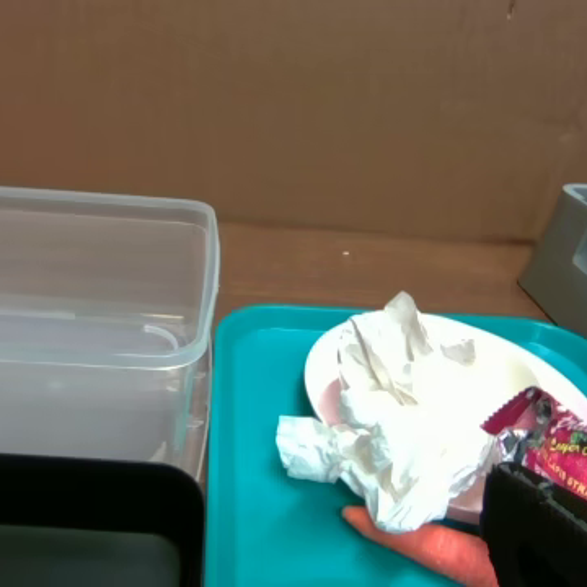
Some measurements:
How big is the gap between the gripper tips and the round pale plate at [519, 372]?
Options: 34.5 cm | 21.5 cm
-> 34.5 cm
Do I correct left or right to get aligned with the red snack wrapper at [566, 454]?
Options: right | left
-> right
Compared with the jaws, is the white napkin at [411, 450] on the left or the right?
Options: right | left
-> right
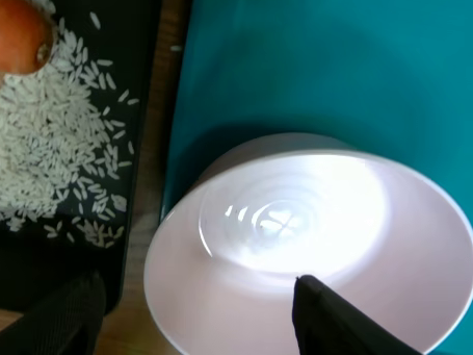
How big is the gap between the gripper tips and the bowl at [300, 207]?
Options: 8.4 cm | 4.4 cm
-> 8.4 cm
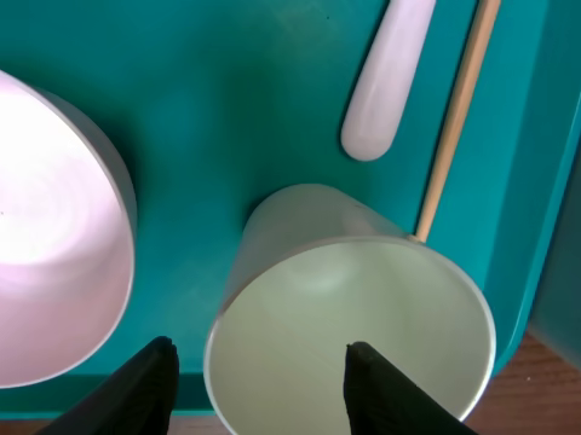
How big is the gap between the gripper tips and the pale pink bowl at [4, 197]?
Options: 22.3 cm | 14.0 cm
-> 14.0 cm
